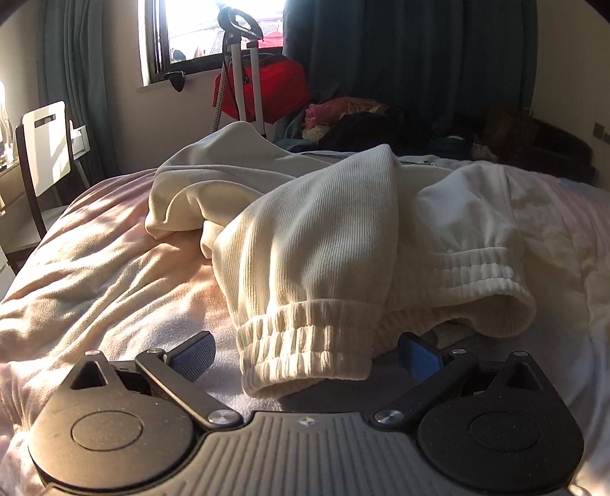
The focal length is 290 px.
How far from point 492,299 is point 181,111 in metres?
1.606

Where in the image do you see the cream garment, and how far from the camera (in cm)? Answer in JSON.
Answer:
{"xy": [317, 244], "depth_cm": 16.7}

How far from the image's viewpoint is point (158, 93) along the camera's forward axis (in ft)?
3.872

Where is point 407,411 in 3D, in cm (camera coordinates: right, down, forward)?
(2.5, 3.6, 6.2)

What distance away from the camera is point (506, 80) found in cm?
115.5

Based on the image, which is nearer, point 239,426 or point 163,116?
point 239,426

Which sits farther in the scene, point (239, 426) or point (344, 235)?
point (344, 235)

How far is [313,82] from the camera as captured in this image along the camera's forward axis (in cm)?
115.8

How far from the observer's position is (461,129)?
103.9cm

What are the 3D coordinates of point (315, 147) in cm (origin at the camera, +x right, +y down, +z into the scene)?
(2.3, -45.6, 102.7)

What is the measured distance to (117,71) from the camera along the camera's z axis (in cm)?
104.5

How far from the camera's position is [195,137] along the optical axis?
1.349 meters

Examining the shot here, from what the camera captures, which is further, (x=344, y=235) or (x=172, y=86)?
(x=172, y=86)

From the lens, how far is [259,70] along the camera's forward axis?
3.013 feet

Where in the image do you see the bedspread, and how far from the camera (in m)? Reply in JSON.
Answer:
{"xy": [95, 267], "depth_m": 0.251}

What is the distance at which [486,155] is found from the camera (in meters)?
1.070

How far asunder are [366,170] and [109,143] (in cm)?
170.4

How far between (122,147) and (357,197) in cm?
173.4

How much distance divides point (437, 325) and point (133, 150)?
1759 mm
